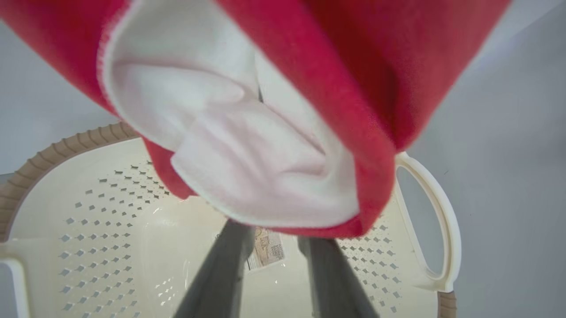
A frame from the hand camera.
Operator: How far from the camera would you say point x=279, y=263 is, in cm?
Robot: Close to 26.7 centimeters.
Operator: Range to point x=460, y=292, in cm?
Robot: Around 30.3 centimeters.
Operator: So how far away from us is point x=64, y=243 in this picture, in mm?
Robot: 153 millimeters from the camera.
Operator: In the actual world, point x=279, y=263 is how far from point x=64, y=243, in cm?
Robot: It's about 20.7 centimeters.
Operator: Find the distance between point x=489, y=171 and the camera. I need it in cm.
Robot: 37.4 centimeters or so.
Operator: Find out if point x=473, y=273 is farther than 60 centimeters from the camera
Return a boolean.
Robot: False
